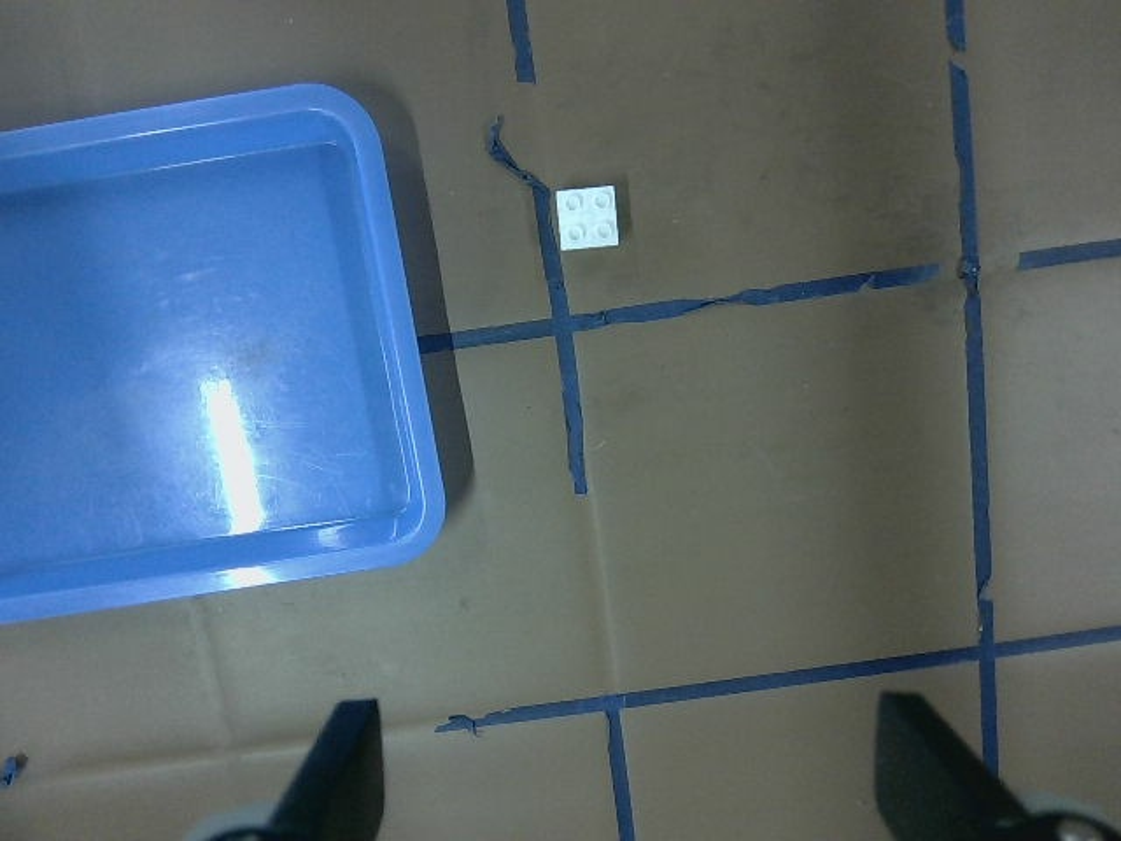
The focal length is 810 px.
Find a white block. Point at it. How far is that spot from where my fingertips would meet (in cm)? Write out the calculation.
Where the fingertips would meet: at (624, 716), depth ≈ 16.0 cm
White block: at (585, 211), depth ≈ 44.0 cm
Ahead = object depth - fingertip depth = 44.0 - 16.0 = 28.0 cm
Right of the fingertips ≈ 0.0 cm
Down from the fingertips ≈ -17.2 cm
Straight-line distance = √(ahead² + right² + down²) = √(28.0² + 0.0² + (-17.2)²) = 32.9 cm
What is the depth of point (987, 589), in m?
0.501
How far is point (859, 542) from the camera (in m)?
0.495
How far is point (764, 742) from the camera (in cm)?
51.6
